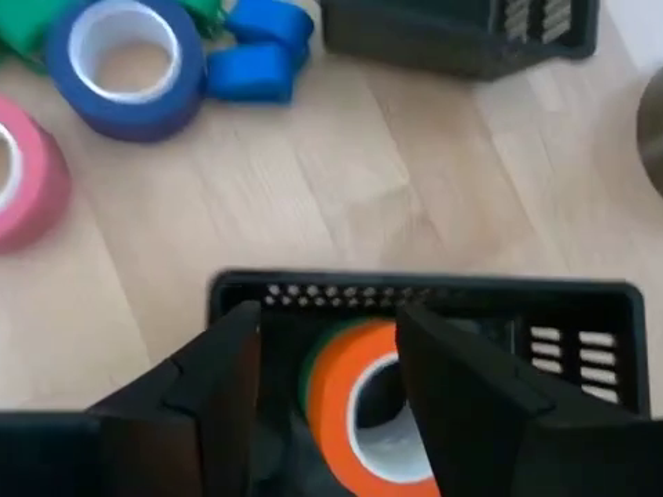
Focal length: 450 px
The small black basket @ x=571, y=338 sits 192 millimetres from the camera.
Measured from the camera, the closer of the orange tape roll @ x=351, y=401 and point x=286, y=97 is the orange tape roll @ x=351, y=401.
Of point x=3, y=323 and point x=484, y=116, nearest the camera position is point x=3, y=323.
